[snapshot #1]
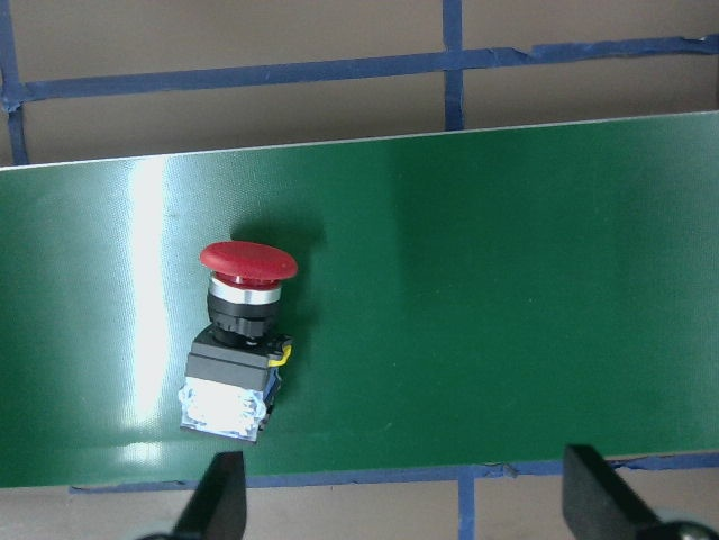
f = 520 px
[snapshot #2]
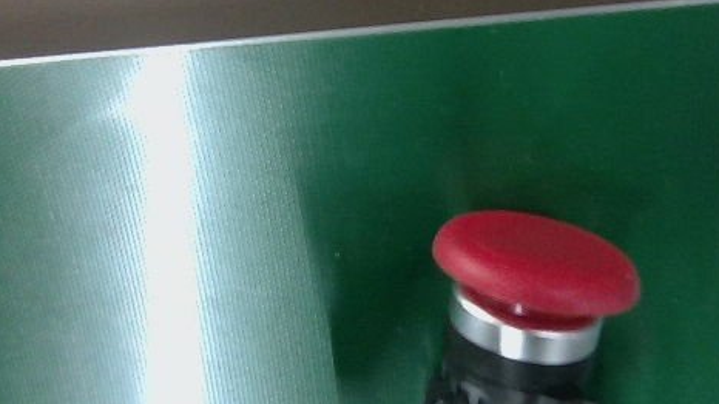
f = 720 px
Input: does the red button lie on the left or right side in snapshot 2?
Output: right
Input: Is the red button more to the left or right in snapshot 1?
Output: left
